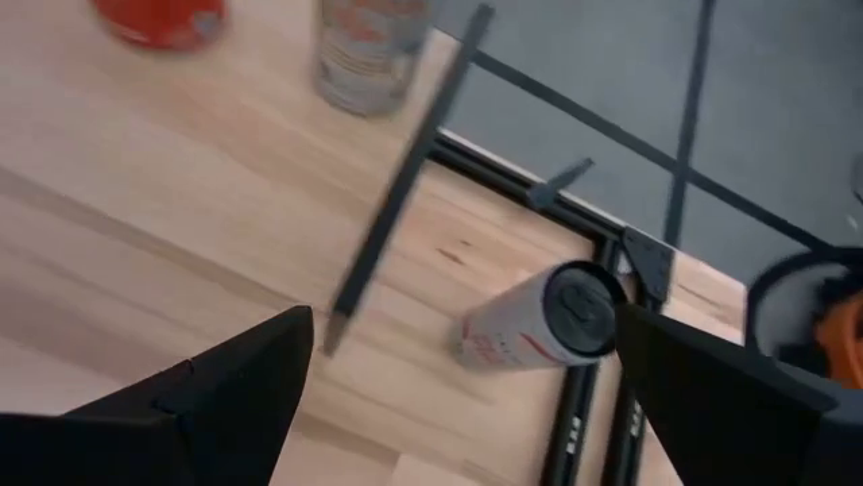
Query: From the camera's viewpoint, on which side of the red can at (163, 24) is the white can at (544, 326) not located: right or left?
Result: Left.
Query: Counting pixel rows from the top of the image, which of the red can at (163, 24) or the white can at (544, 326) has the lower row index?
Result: The red can.
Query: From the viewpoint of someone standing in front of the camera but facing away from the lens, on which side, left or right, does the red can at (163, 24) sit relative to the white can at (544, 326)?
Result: Left.
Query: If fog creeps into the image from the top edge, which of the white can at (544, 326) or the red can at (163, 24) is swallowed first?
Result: The red can.
